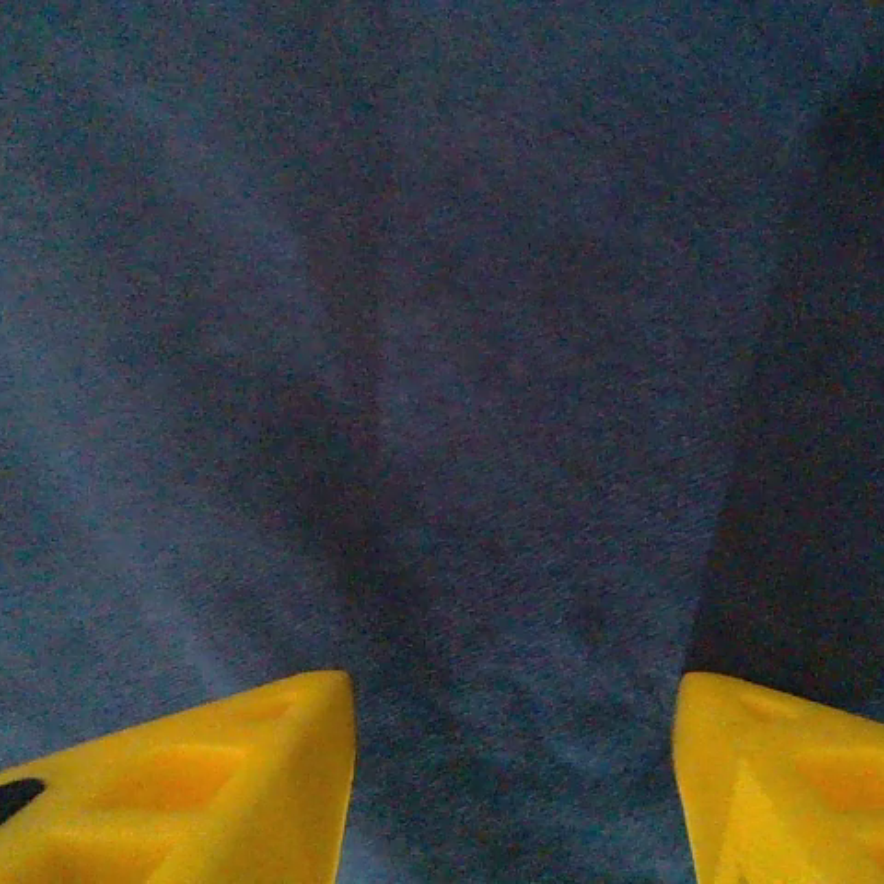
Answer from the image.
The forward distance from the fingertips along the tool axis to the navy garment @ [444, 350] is 1.5 cm.
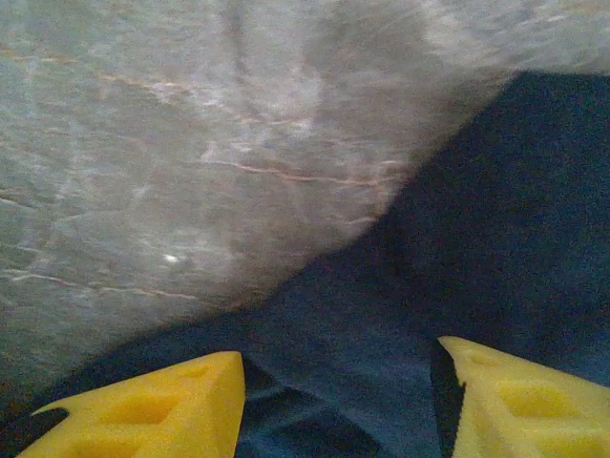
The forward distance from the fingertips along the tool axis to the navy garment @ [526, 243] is 2.1 cm.
